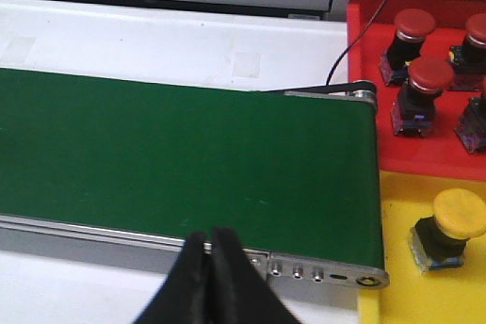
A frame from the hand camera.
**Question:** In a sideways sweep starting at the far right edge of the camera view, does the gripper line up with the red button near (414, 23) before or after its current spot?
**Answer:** before

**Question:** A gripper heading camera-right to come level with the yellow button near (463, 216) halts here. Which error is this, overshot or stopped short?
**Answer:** stopped short

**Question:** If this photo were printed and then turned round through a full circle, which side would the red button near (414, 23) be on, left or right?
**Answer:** right

